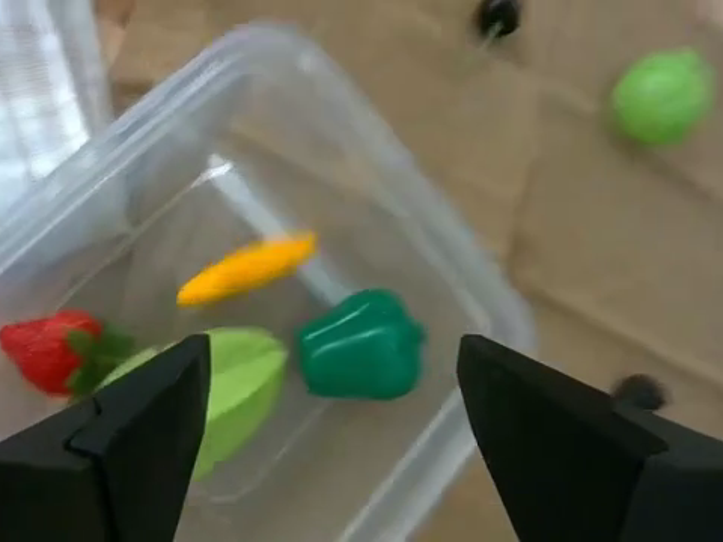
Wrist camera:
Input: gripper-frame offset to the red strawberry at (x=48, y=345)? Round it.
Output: left: 10 cm, then down: 3 cm, then forward: 6 cm
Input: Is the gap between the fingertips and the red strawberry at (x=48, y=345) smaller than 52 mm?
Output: no
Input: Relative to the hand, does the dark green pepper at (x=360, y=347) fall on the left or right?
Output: right
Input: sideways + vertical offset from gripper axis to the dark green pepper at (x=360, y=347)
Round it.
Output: right: 2 cm, then down: 4 cm
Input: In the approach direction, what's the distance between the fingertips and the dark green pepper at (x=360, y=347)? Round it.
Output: ~9 cm
